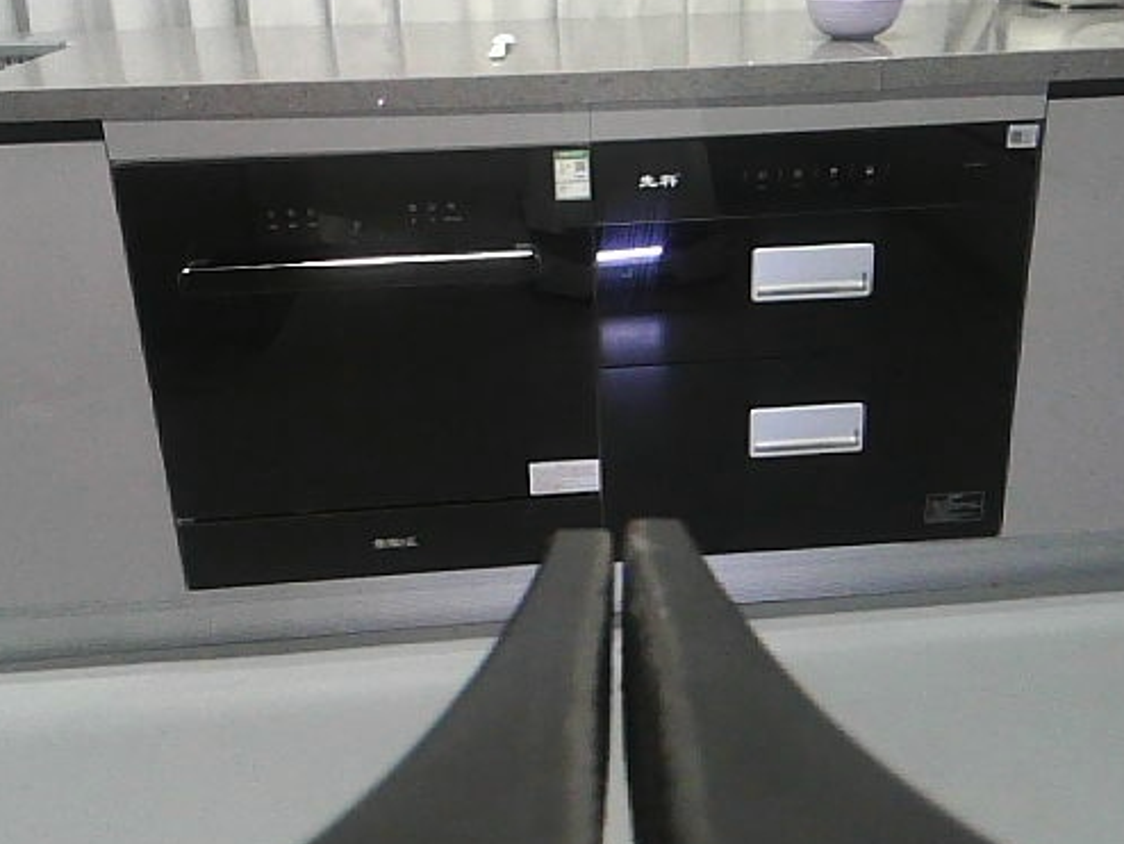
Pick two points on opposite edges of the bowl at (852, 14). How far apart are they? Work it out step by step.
Actual size ≈ 11.8 cm
Endpoints: (808, 14), (897, 14)
Size in pixels = 897 - 808 = 89 px
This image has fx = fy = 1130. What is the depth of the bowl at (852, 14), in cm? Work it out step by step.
Distance from the camera = focal length · actual size / size in pixels = 1130 · 11.8 / 89 = 149.8 cm
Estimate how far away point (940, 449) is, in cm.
164.0
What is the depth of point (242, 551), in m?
1.600
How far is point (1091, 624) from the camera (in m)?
1.660
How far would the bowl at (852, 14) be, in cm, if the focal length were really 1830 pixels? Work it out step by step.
Distance from the camera = focal length · actual size / size in pixels = 1830 · 11.8 / 89 = 242.6 cm
